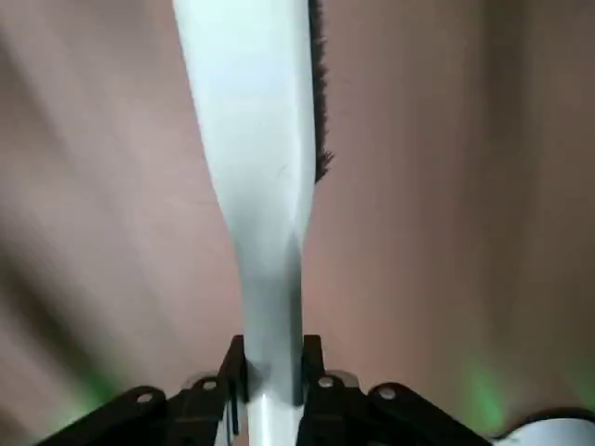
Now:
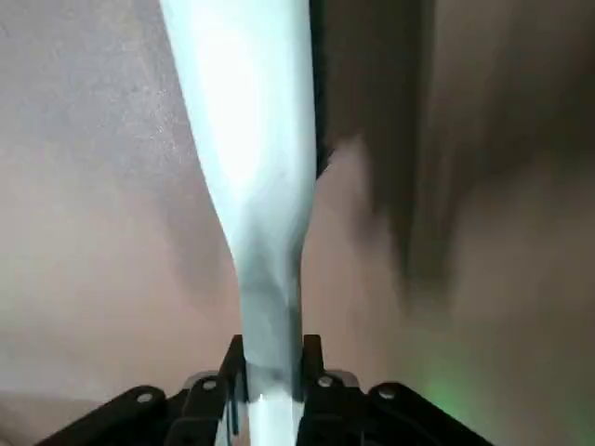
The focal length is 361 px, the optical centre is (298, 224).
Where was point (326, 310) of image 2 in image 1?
[393, 315]
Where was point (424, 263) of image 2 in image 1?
[435, 280]
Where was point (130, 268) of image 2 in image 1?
hidden
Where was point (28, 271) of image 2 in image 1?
[230, 326]
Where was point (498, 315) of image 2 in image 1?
[478, 299]
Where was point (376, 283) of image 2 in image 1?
[415, 295]
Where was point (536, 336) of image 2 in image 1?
[501, 307]
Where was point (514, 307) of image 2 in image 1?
[484, 293]
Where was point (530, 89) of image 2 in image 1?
[456, 208]
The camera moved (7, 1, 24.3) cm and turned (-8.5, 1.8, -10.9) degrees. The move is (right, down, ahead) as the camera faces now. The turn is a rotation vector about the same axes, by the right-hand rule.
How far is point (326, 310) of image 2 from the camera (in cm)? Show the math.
In image 1: (393, 315)
Lens distortion: small
Without the rotation = (393, 315) rotated by (8.5, -1.8, 10.9) degrees = (365, 274)
Disparity in x = 365 - 326 = 39 px
Pixels from centre = 365 - 298 = 67 px
Depth = (focal length * move right - pixels from centre * move ahead) / disparity = (361 * 7 - 67 * 24.3) / 39 = (2527 - 1628.1) / 39 = 898.9 / 39 = 23.0 cm
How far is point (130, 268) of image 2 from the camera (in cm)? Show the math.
In image 1: hidden, so can't triangulate
Depth by eye: about 24.2 cm
